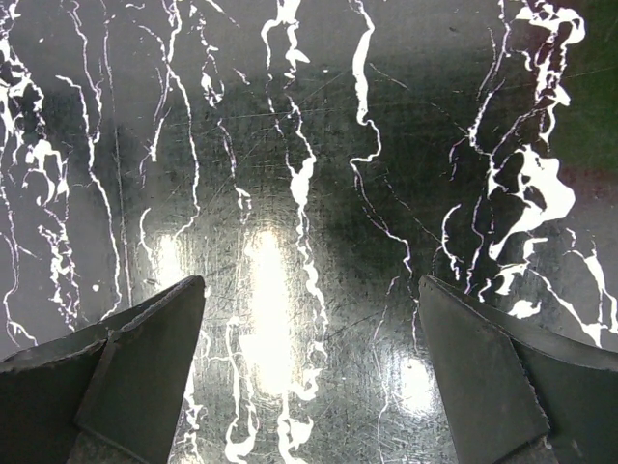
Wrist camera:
* **camera range to the spot at pixel 156,89 (metres):** 0.234
* **lens-to-spot at pixel 98,389 distance (metres):** 0.077
* **dist the spot at pixel 496,400 to the spot at pixel 507,246 (metres):** 0.127
* **measured distance the spot at pixel 545,74 to the spot at pixel 98,389 (metres):** 0.217
* **camera depth of the spot at pixel 88,355 (metres):** 0.076
* **closer to camera (the spot at pixel 496,400 vs the spot at pixel 294,160):** spot at pixel 496,400
* **distance camera to the spot at pixel 507,246 (metres):** 0.194
* **distance from the spot at pixel 294,160 to the spot at pixel 156,89 (metres):** 0.100
